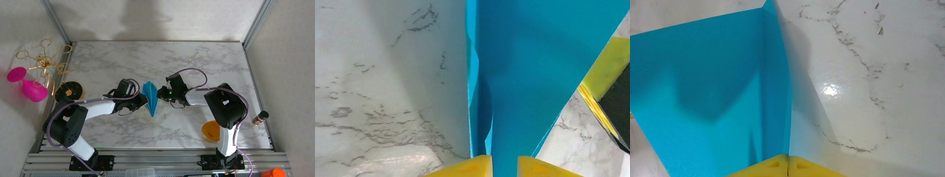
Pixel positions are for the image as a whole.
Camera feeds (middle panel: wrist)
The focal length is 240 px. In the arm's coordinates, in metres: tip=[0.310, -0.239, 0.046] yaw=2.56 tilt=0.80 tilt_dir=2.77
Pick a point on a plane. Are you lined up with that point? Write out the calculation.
Plane: at (549, 40)
Going straight down, the gripper lands at: (455, 135)
Offset right in the image ≈ 0.034 m
Offset up in the image ≈ 0.046 m
Image right, in the arm's axes = (cos(yaw), sin(yaw)) = (cos(2.56), sin(2.56)) = (-0.836, 0.549)
Image up, in the arm's axes = (-sin(yaw), cos(yaw)) = (-0.549, -0.836)
Move = offset right × image right + offset up × image up = 0.034 × (-0.836, 0.549) + 0.046 × (-0.549, -0.836) = (-0.054, -0.020) m
Goal = tip + move = (0.310, -0.239) + (-0.054, -0.020) = (0.256, -0.259) m
Distance to move = √((-0.054)² + (-0.020)²) = 0.058 m
Lined up (within 0.02 m)? 0.058 ≥ 0.02, so no
